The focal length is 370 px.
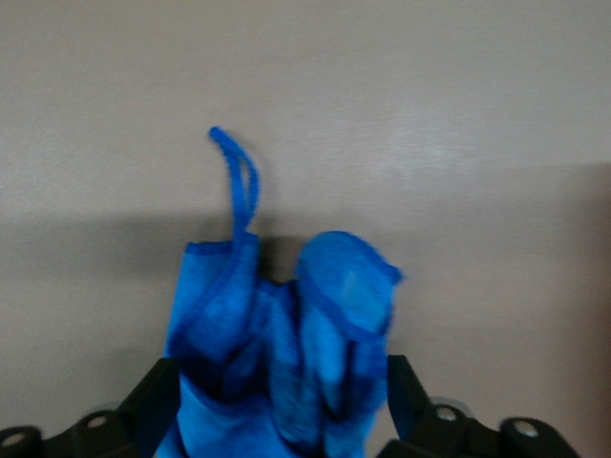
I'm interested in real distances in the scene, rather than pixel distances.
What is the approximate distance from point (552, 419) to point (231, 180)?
0.195 m

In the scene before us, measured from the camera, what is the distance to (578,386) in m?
0.180

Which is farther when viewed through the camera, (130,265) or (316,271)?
(130,265)

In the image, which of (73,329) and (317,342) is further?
(73,329)

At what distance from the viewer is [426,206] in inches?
6.63

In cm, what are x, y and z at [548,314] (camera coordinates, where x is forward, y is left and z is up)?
(17.6, -11.6, -4.0)

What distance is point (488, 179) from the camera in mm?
168

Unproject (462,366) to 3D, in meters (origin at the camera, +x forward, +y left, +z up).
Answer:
(0.177, -0.074, -0.066)

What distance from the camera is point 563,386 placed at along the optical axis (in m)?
0.180

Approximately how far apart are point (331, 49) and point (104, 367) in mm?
177

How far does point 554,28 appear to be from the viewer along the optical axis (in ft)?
0.534

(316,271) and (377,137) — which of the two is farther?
(377,137)

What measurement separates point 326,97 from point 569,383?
18.0 cm

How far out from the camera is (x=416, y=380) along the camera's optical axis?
12.8 cm

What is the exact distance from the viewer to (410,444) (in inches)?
3.42

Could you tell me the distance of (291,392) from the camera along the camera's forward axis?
0.454 feet

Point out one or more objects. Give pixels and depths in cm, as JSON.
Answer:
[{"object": "wad", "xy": [286, 343], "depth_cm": 14.1}]

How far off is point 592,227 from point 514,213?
39 millimetres
